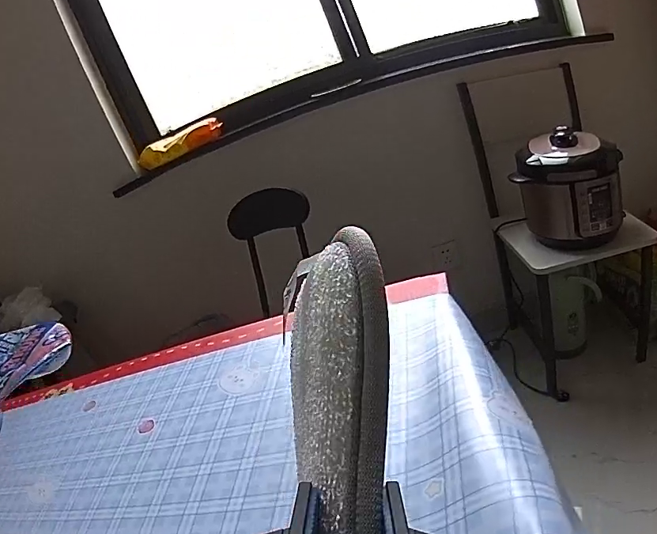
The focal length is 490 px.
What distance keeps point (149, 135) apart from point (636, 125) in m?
1.538

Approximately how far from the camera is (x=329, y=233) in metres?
1.478

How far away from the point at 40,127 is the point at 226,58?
0.608 meters

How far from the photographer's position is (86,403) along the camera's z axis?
688 millimetres

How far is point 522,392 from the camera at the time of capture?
4.393ft

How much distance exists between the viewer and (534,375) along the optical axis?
1.375 meters

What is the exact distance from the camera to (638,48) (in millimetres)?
1210

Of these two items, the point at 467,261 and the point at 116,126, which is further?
the point at 467,261

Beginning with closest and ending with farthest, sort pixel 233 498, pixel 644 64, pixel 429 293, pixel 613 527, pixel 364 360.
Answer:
1. pixel 364 360
2. pixel 233 498
3. pixel 429 293
4. pixel 613 527
5. pixel 644 64

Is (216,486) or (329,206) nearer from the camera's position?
(216,486)

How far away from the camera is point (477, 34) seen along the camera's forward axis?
136.8 centimetres

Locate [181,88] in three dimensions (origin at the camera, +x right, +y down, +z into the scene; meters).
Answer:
(-0.453, -0.578, 1.414)

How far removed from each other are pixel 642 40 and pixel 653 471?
128.3cm

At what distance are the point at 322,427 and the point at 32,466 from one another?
2.275 ft

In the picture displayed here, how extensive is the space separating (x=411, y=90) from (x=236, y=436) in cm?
112.3

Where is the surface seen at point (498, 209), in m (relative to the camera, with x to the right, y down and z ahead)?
(0.522, -0.195, 1.453)

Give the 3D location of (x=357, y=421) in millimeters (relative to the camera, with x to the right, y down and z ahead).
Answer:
(7, 35, 106)

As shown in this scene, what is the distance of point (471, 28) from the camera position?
1377mm

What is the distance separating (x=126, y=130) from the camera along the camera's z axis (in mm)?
1412

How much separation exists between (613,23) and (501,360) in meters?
1.176

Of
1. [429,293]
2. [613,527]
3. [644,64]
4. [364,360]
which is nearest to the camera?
[364,360]

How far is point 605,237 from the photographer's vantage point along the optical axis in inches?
42.53

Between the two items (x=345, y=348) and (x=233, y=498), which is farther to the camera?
(x=233, y=498)
